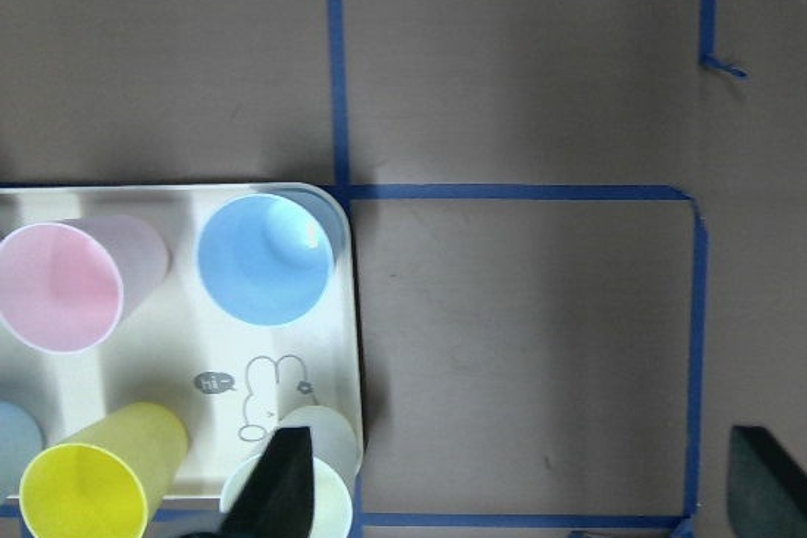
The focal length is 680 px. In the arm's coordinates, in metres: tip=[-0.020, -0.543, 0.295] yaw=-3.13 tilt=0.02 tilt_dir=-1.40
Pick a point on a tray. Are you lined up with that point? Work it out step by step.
Tray: pixel (252, 382)
Going straight down, the gripper lands at: (497, 238)
Error right in the picture: about -0.173 m
Error up in the picture: about -0.100 m
Picture right, in the arm's axes = (cos(yaw), sin(yaw)) = (cos(-3.13), sin(-3.13)) = (-1.000, -0.012)
Picture up, in the arm's axes = (-sin(yaw), cos(yaw)) = (0.012, -1.000)
Move = error right * picture right + error up * picture up = -0.173 * (-1.000, -0.012) + (-0.100) * (0.012, -1.000) = (0.172, 0.102) m
Target = tip + move = (-0.020, -0.543) + (0.172, 0.102) = (0.152, -0.441) m
Length of the move = sqrt(0.172^2 + 0.102^2) = 0.200 m
Lined up (within 0.02 m)? 0.200 >= 0.02, so no
